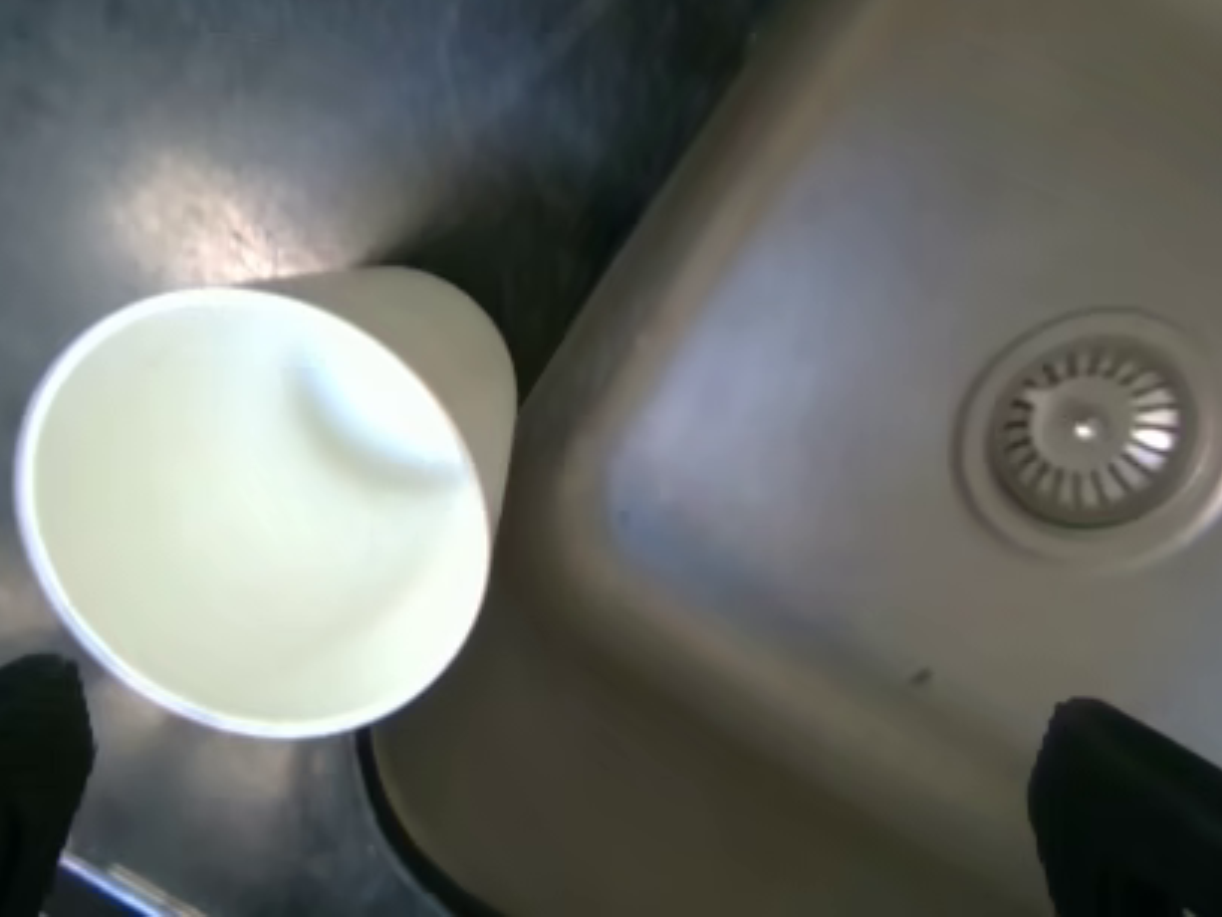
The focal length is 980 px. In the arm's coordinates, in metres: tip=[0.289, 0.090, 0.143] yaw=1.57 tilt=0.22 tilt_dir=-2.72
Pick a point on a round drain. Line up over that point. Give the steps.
Round drain: at (1106, 452)
Where the gripper would land: (623, 371)
Offset right in the picture ≈ 0.187 m
Offset up in the picture ≈ -0.070 m
Picture right, in the arm's axes = (cos(yaw), sin(yaw)) = (cos(1.57), sin(1.57)) = (0.001, 1.000)
Picture up, in the arm's axes = (-sin(yaw), cos(yaw)) = (-1.000, 0.001)
Move = offset right · picture right + offset up · picture up = 0.187 · (0.001, 1.000) + (-0.070) · (-1.000, 0.001) = (0.070, 0.187) m
Target = tip + move = (0.289, 0.090) + (0.070, 0.187) = (0.359, 0.277) m
Length of the move = √(0.070² + 0.187²) = 0.200 m
Already lined up (within 0.02 m)? 0.200 ≥ 0.02, so no
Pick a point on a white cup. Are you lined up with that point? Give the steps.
White cup: at (261, 455)
Where the gripper would land: (623, 371)
Offset right in the picture ≈ -0.078 m
Offset up in the picture ≈ -0.017 m
Picture right, in the arm's axes = (cos(yaw), sin(yaw)) = (cos(1.57), sin(1.57)) = (0.001, 1.000)
Picture up, in the arm's axes = (-sin(yaw), cos(yaw)) = (-1.000, 0.001)
Move = offset right · picture right + offset up · picture up = -0.078 · (0.001, 1.000) + (-0.017) · (-1.000, 0.001) = (0.017, -0.078) m
Target = tip + move = (0.289, 0.090) + (0.017, -0.078) = (0.306, 0.012) m
Length of the move = √(0.017² + (-0.078)²) = 0.080 m
Lined up (within 0.02 m)? 0.080 ≥ 0.02, so no
